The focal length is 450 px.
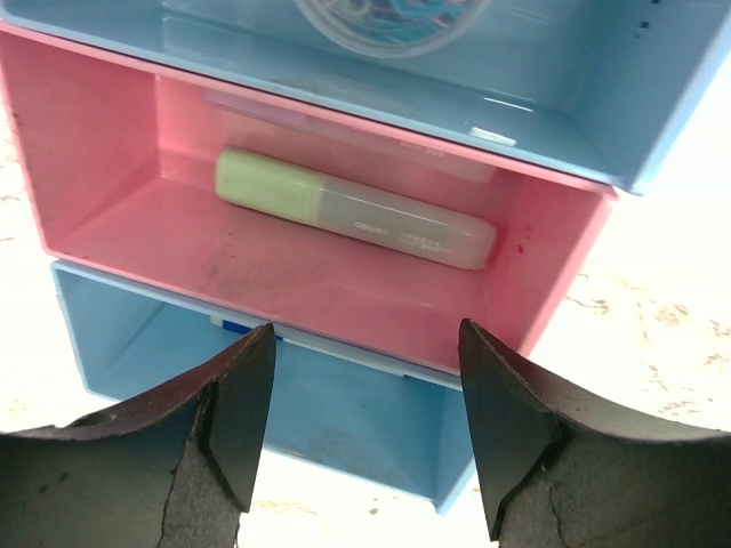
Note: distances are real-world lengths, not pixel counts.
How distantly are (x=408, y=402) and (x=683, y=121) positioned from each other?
161mm

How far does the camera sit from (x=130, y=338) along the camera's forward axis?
21.1 centimetres

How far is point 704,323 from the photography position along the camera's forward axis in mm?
202

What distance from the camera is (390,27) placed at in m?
0.16

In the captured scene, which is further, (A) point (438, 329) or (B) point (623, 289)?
(B) point (623, 289)

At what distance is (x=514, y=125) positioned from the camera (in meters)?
0.13

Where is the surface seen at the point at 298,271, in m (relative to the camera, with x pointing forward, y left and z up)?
(0.173, 0.028, 0.002)

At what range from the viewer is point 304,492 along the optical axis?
0.33 meters

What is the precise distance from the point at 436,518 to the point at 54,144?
0.32m

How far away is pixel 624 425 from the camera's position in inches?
2.60

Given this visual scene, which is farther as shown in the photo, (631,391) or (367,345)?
(631,391)

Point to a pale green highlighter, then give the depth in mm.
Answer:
(354, 209), 185 mm

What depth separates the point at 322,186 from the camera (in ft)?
0.60

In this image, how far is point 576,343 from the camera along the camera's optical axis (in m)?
0.22

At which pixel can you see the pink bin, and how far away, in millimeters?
(102, 172), 174 millimeters

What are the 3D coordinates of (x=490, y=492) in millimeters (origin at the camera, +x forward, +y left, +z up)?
(111, -29, -54)

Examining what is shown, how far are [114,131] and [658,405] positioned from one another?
28.5 cm

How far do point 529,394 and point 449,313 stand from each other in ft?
0.28

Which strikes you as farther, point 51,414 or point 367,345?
point 51,414
